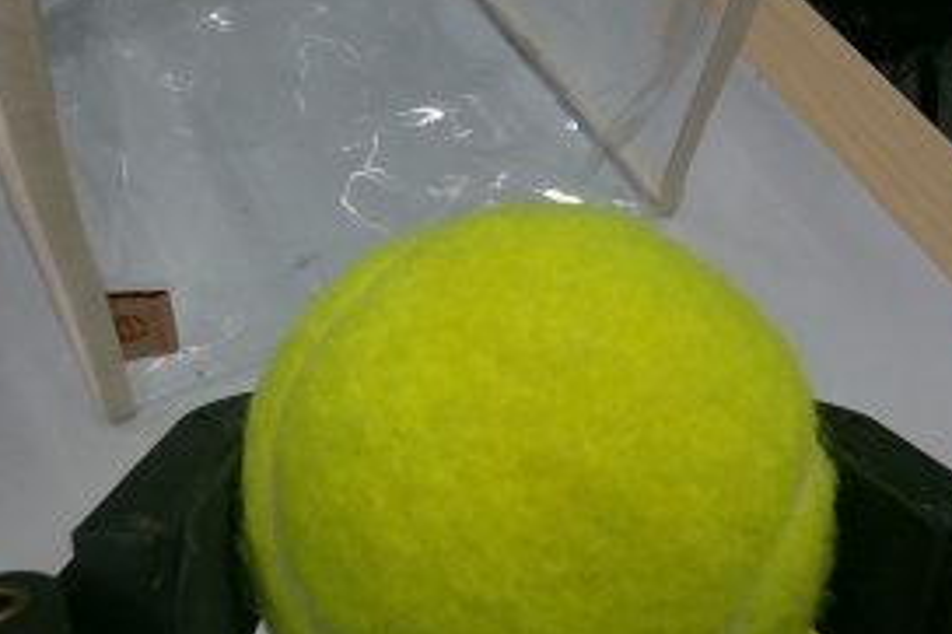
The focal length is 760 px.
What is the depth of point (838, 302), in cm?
32.4
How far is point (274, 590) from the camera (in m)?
0.08
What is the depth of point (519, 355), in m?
0.07
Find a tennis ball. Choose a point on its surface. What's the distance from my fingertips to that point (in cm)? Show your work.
Where the fingertips would meet: at (517, 442), depth ≈ 11.2 cm
Tennis ball: at (537, 474), depth ≈ 6.6 cm
Ahead = object depth - fingertip depth = 6.6 - 11.2 = -4.6 cm
Right of the fingertips ≈ -0.2 cm
Down from the fingertips ≈ 0.0 cm
Distance = √(ahead² + right² + down²) = √((-4.6)² + (-0.2)² + 0.0²) = 4.6 cm
